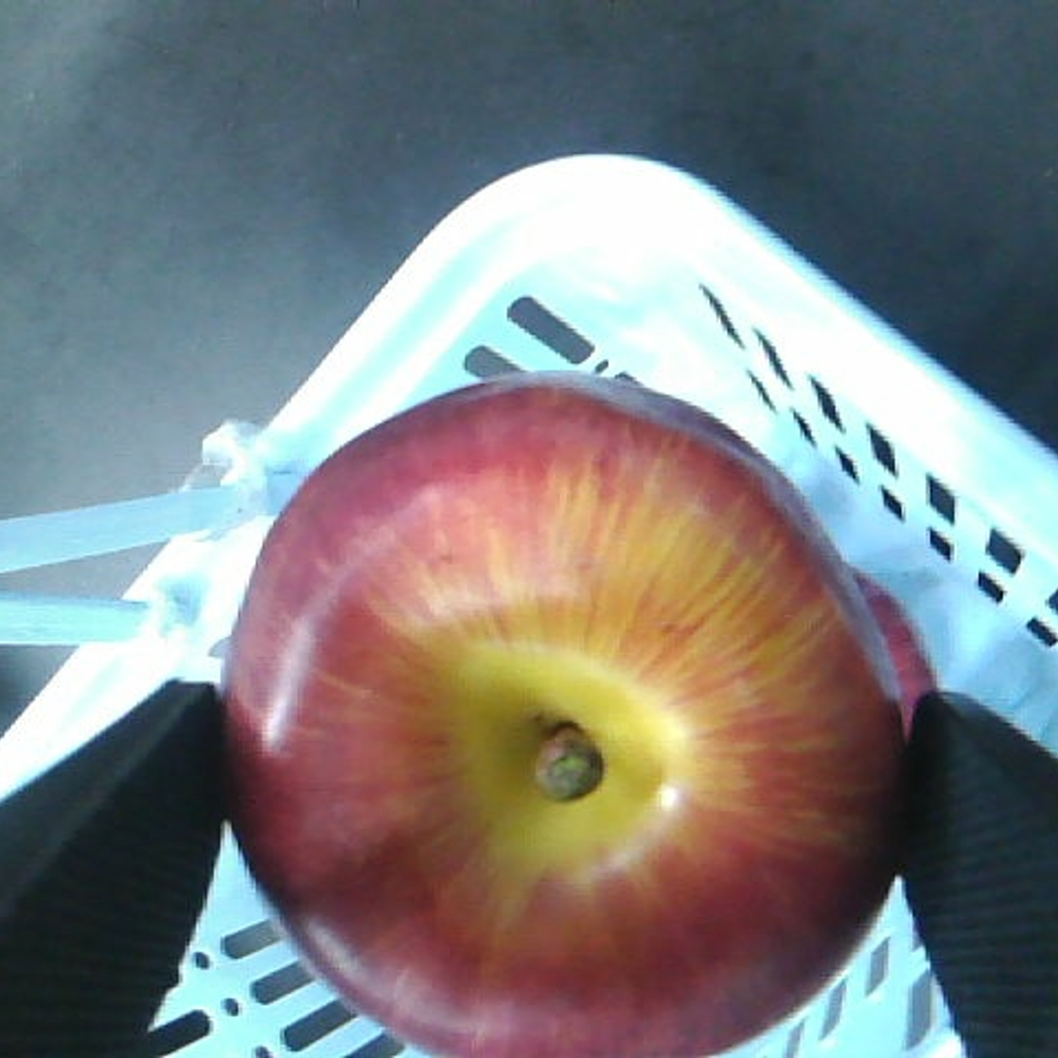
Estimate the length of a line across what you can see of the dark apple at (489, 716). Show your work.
Actual size ≈ 7.0 cm
Endpoints: (228, 716), (900, 716)
Apparent size = 900 − 228 = 672 px
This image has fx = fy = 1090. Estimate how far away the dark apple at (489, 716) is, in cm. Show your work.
Distance = focal length × actual size / apparent size = 1090 × 7.0 / 672 = 11.4 cm
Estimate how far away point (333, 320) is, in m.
0.439
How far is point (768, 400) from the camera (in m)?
0.309
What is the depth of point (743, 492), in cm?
11.0
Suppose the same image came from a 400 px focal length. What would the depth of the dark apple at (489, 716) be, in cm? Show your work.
Distance = focal length × actual size / apparent size = 400 × 7.0 / 672 = 4.2 cm
